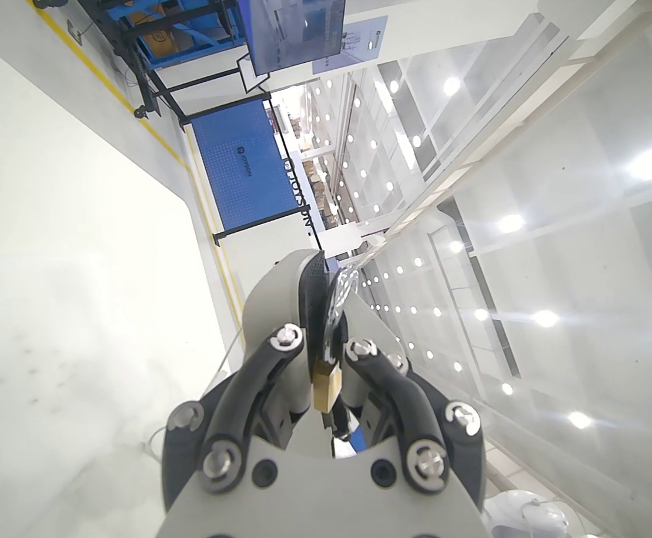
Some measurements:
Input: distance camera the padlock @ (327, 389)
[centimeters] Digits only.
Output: 11
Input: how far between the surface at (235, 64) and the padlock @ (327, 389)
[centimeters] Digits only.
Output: 343
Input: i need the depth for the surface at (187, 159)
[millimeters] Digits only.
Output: 3101
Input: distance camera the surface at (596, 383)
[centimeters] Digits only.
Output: 371
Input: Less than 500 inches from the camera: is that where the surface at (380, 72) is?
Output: yes
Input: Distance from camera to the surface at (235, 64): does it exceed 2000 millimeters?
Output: yes
